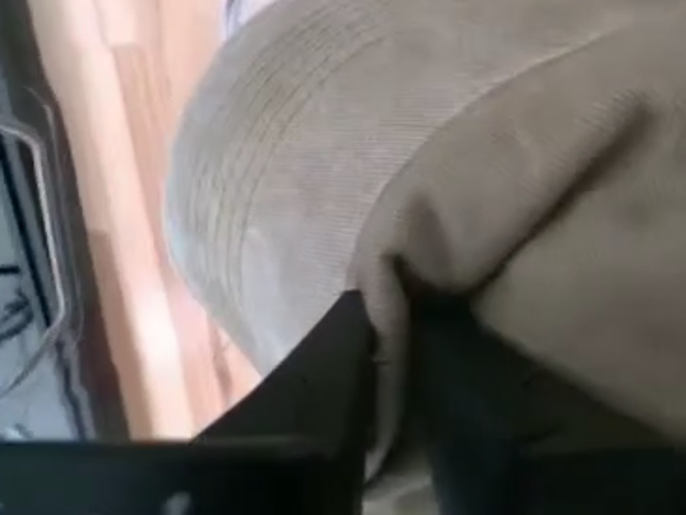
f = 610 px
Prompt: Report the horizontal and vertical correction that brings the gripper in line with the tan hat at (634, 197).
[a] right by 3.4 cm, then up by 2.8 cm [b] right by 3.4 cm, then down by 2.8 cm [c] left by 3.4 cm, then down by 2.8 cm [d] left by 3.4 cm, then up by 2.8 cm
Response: a

